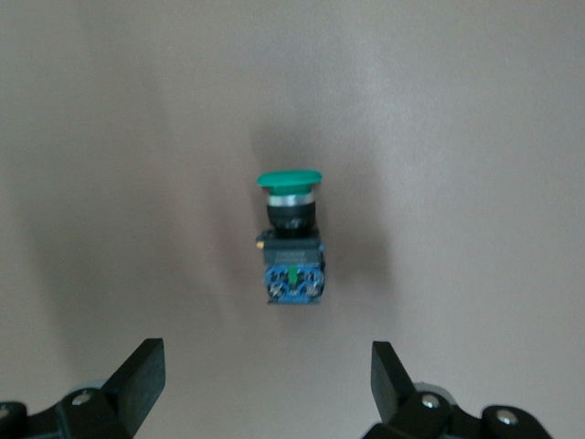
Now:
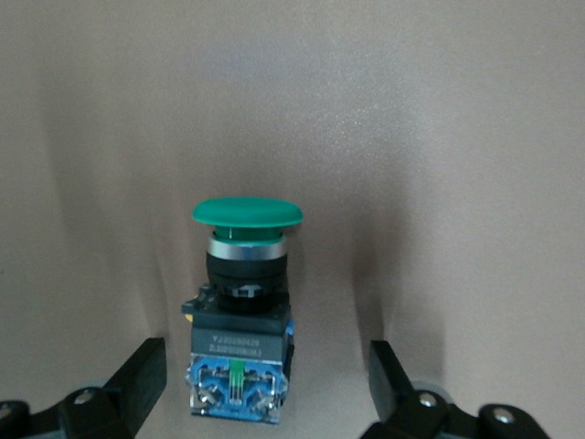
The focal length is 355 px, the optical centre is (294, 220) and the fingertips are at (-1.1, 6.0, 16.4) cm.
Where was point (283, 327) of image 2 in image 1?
[318, 244]
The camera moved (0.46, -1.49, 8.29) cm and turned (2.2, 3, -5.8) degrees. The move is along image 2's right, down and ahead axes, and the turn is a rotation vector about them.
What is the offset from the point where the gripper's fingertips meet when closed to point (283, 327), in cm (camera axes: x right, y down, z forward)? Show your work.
Same point in image 1: (318, 244)
Lens distortion: small
Corrected for the turn = (318, 244) rotated by (-2.2, -3, 5.8) degrees = (296, 259)
Disparity in y = 259 − 327 = -68 px
Pixels from centre = 259 − 220 = 39 px
Depth = (focal length × move down − pixels from centre × move ahead) ÷ disparity = (355 × (-1.49) − 39 × 8.29) ÷ (-68) = (-528.95 − 323.31) ÷ (-68) = -852.26 ÷ (-68) = 12.5 cm
Right of the camera = (x − centre x) × depth ÷ focal length = (283 − 294) × 12.5 ÷ 355 = -0.4 cm
Down from the camera = (y − centre y) × depth ÷ focal length = (327 − 220) × 12.5 ÷ 355 = 3.8 cm
From the fingertips = (right, down, depth) − fingertips = (-0.4, 3.8, 12.5) − (-1.1, 6.0, 16.4) = (0.7, -2.2, -3.9) cm
Between the fingers? no
